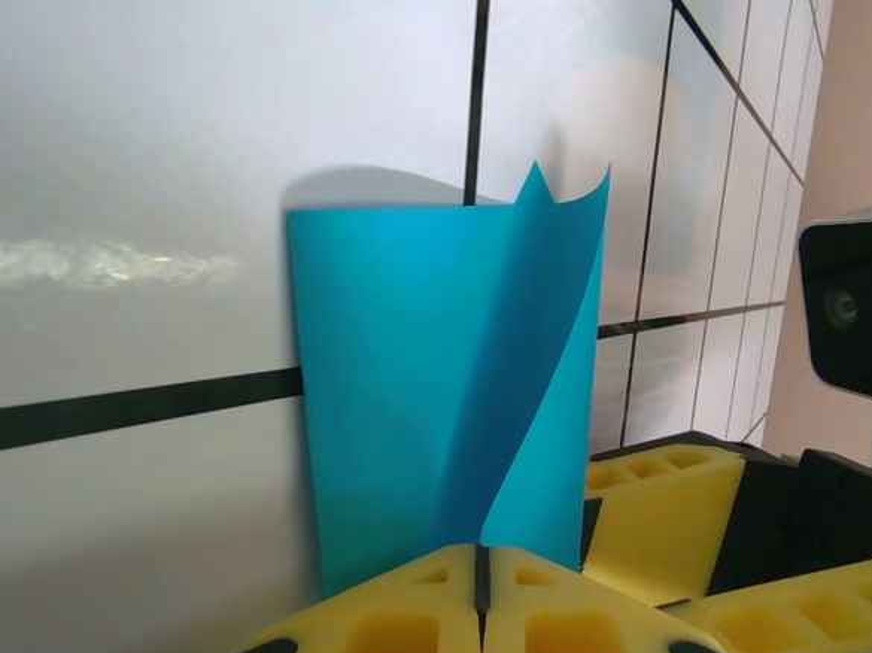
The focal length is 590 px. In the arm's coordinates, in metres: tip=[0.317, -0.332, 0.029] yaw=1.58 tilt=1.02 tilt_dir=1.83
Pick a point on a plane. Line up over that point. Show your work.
Plane: pixel (434, 373)
Going straight down, the gripper lands at: (390, 541)
Error right in the image ≈ 0.000 m
Error up in the image ≈ 0.032 m
Image right, in the arm's axes = (cos(yaw), sin(yaw)) = (cos(1.58), sin(1.58)) = (-0.009, 1.000)
Image up, in the arm's axes = (-sin(yaw), cos(yaw)) = (-1.000, -0.009)
Move = error right × image right + error up × image up = 0.000 × (-0.009, 1.000) + 0.032 × (-1.000, -0.009) = (-0.032, 0.000) m
Target = tip + move = (0.317, -0.332) + (-0.032, 0.000) = (0.285, -0.332) m
Distance to move = √((-0.032)² + 0.000²) = 0.032 m
Lined up before moving (within 0.02 m)? 0.032 ≥ 0.02, so no
